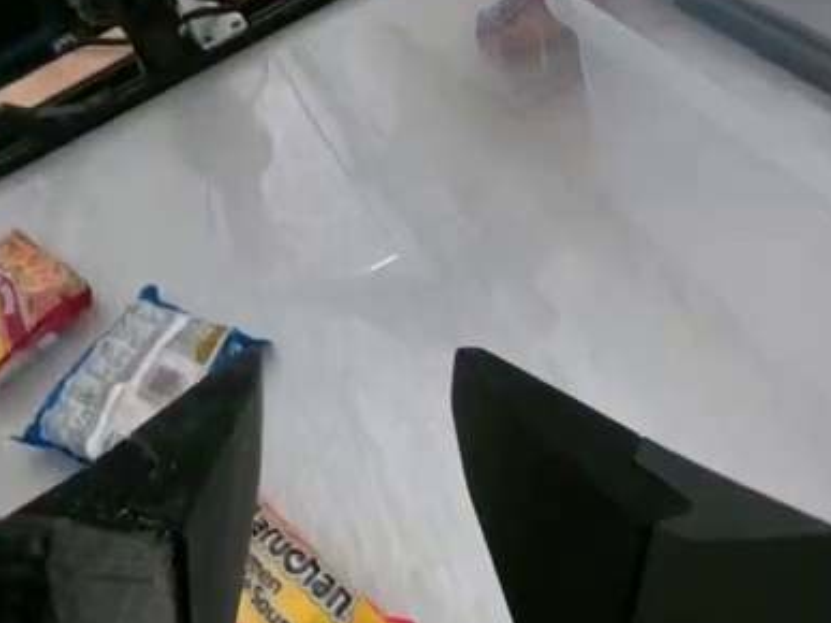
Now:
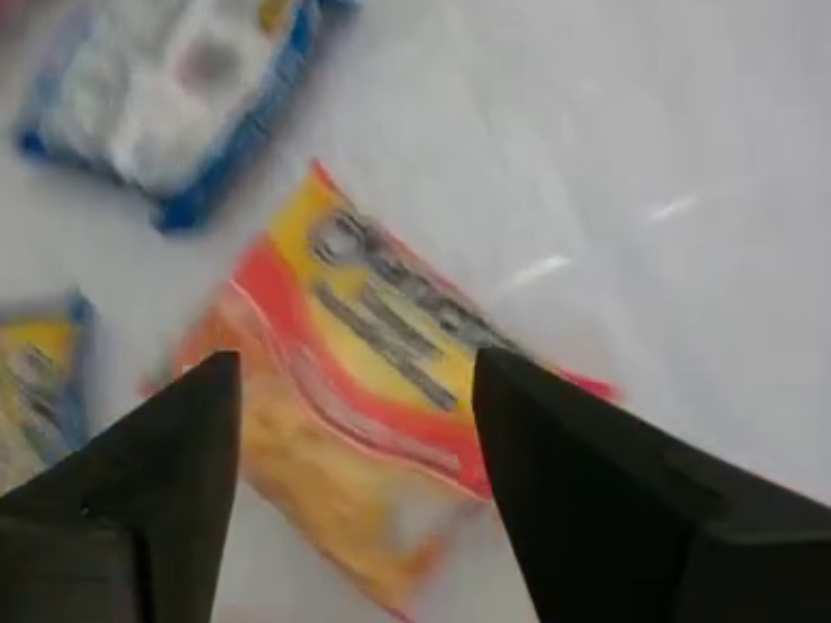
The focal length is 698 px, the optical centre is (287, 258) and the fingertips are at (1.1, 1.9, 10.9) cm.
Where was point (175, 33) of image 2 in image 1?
[142, 362]
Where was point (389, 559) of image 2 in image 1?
out of view
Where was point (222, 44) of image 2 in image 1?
[170, 369]
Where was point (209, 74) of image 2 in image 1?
[158, 388]
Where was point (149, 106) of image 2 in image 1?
[116, 410]
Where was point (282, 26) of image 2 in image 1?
[209, 359]
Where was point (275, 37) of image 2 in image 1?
[204, 365]
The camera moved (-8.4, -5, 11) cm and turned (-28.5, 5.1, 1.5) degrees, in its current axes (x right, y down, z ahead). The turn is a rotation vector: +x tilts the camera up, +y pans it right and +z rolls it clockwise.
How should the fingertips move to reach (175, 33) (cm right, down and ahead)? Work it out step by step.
In image 1: (142, 362)
Lens distortion: small
Corrected for the turn = (142, 362) rotated by (28.5, -5.1, -1.5) degrees = (63, 7)
Parallax in x = 63 − 175 = -112 px
Pixels from centre = 63 − 287 = -224 px
Depth = (focal length × move right − pixels from centre × move ahead) / parallax = (698 × (-8.4) − (-224) × 11) / (-112) = (-5863.2 − (-2464)) / (-112) = -3399.2 / (-112) = 30.3 cm
Right of the camera = (x − centre x) × depth / focal length = (175 − 287) × 30.3 / 698 = -4.9 cm
Down from the camera = (y − centre y) × depth / focal length = (33 − 258) × 30.3 / 698 = -9.8 cm
From the fingertips = (right, down, depth) − fingertips = (-4.9, -9.8, 30.3) − (1.1, 1.9, 10.9) = (-6.0, -11.7, 19.4) cm
Between the fingers? no
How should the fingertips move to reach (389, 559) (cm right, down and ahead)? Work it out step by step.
In image 1: out of view, so can't triangulate
Depth ≈ 24.1 cm
Right of the camera = (x − centre x) × depth / focal length = (389 − 287) × 24.1 / 698 = 3.5 cm
Down from the camera = (y − centre y) × depth / focal length = (559 − 258) × 24.1 / 698 = 10.4 cm
From the fingertips = (right, down, depth) − fingertips = (3.5, 10.4, 24.1) − (1.1, 1.9, 10.9) = (2.4, 8.5, 13.2) cm
Between the fingers? no
